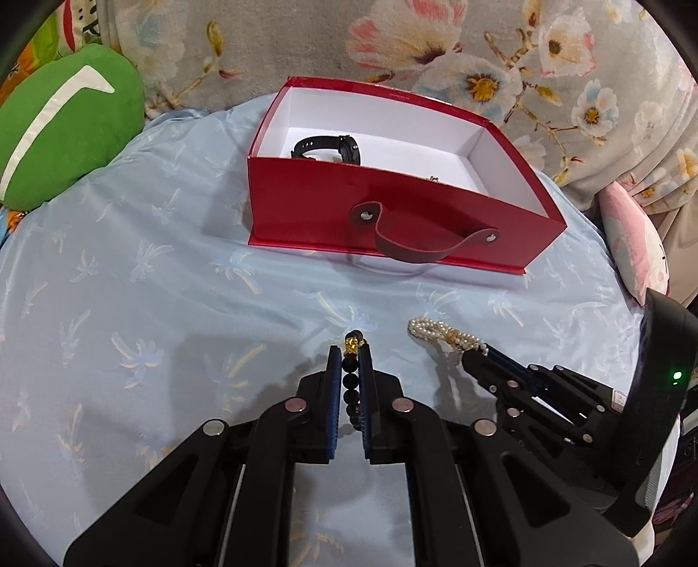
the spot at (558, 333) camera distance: 25.2 centimetres
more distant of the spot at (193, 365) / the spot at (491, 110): The spot at (491, 110)
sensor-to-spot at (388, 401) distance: 7.9 centimetres
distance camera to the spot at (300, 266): 22.7 centimetres
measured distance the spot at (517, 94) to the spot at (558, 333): 45.3 centimetres
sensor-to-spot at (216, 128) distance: 30.3 centimetres
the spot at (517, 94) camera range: 35.5 centimetres
